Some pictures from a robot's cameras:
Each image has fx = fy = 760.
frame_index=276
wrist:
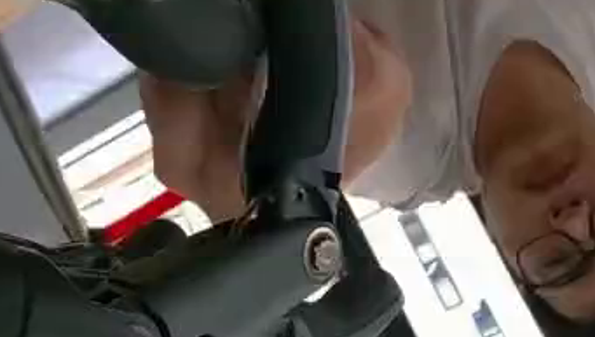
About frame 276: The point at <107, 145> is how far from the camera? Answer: It's about 3.94 metres away.
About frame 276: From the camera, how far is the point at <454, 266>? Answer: Maybe 3.63 metres.
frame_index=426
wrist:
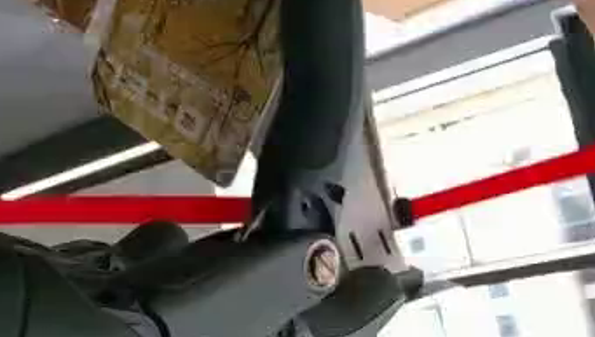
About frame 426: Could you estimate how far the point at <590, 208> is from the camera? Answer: 3.60 metres, roughly.
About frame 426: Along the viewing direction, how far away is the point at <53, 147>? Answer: It's 3.77 metres away.
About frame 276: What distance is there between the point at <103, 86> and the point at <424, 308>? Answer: I get 1.85 metres.
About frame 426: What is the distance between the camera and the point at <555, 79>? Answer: It's 3.75 metres away.
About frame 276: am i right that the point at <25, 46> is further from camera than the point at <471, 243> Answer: no
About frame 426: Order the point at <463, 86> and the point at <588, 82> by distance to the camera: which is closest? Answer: That's the point at <588, 82>.
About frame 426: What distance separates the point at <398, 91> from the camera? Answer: Maybe 3.75 metres.
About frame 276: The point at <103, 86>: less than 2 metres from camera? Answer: no
